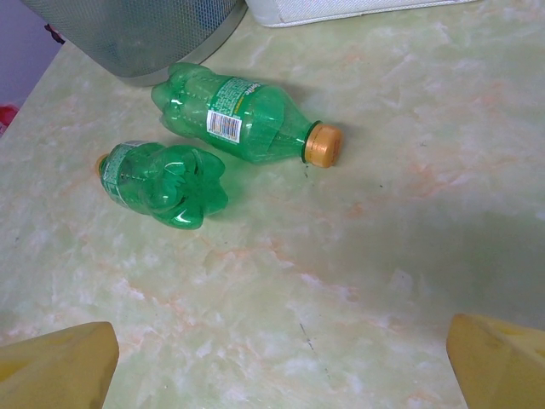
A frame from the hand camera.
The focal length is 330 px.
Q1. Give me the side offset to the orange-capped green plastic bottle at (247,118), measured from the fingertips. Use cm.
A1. 2 cm to the left

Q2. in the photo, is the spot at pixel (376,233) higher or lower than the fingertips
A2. higher

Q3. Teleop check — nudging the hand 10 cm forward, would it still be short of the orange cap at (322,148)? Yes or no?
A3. yes

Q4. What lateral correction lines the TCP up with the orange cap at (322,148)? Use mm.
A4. 30 mm to the right

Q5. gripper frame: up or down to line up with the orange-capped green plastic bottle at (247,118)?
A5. up

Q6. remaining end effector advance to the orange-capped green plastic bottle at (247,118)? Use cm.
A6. 17 cm

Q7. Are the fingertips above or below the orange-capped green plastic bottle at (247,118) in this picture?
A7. below

